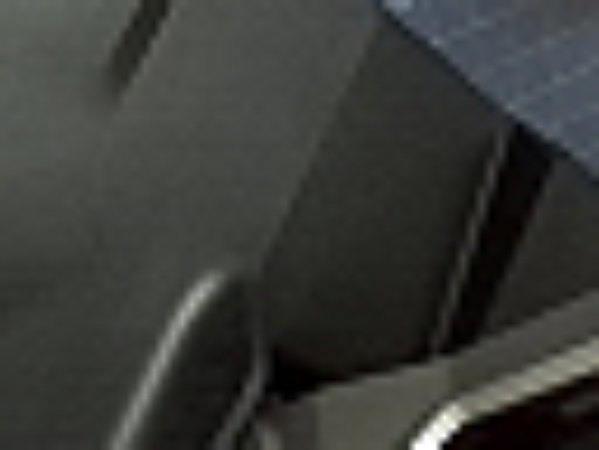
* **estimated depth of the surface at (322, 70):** 491 millimetres
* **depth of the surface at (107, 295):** 432 millimetres
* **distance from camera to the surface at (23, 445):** 415 millimetres
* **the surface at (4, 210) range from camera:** 395 millimetres
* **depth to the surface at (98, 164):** 419 millimetres
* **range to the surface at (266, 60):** 468 millimetres
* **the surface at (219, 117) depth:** 456 millimetres
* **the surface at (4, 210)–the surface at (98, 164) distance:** 52 millimetres
